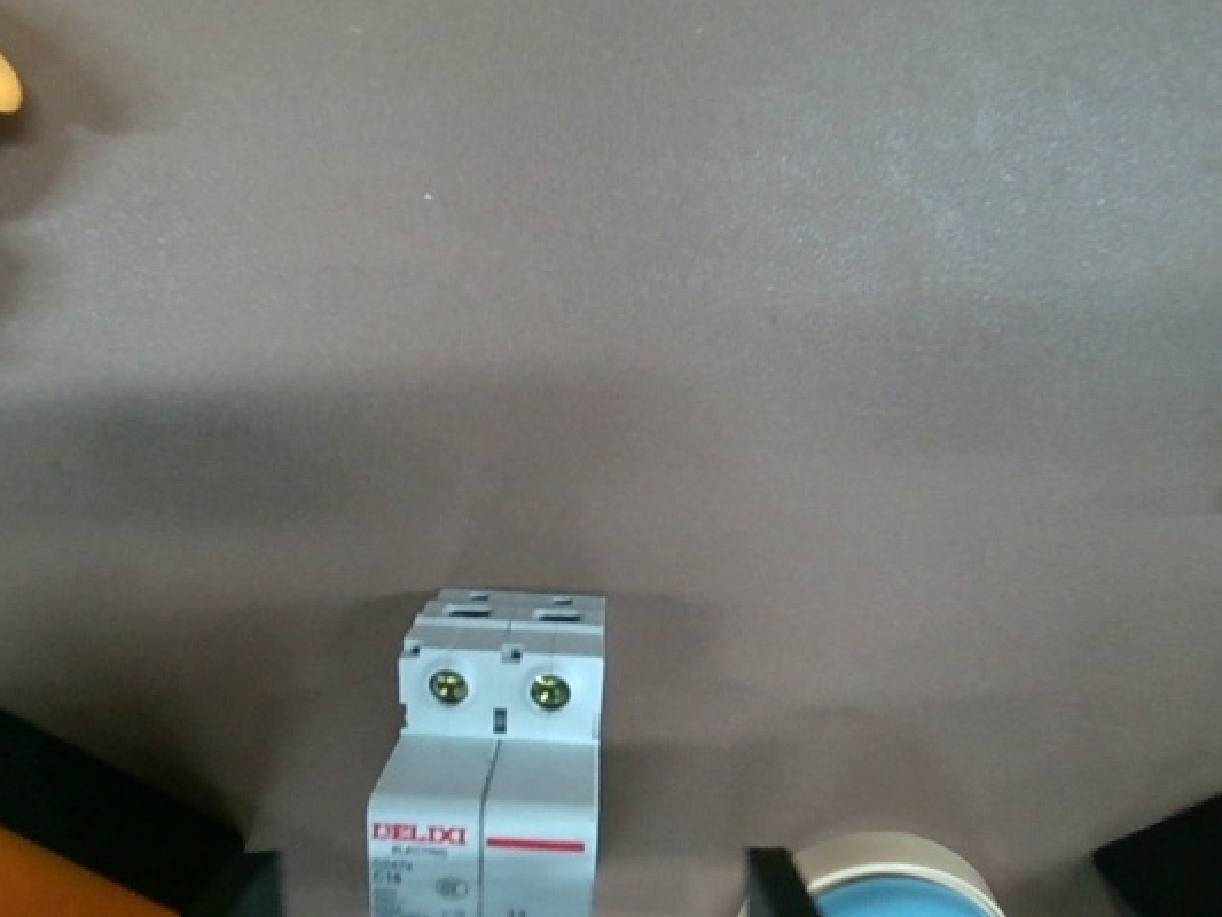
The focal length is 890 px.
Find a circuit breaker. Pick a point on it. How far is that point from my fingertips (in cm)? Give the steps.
Where the fingertips would meet: at (513, 874), depth ≈ 16.4 cm
Circuit breaker: at (494, 824), depth ≈ 13.4 cm
Ahead = object depth − fingertip depth = 13.4 − 16.4 = -3.0 cm
Right of the fingertips ≈ -0.1 cm
Down from the fingertips ≈ -1.9 cm
Total distance = √(ahead² + right² + down²) = √((-3.0)² + (-0.1)² + (-1.9)²) = 3.6 cm
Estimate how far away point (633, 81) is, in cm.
16.5
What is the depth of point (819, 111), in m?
0.165
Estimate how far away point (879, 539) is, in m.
0.184
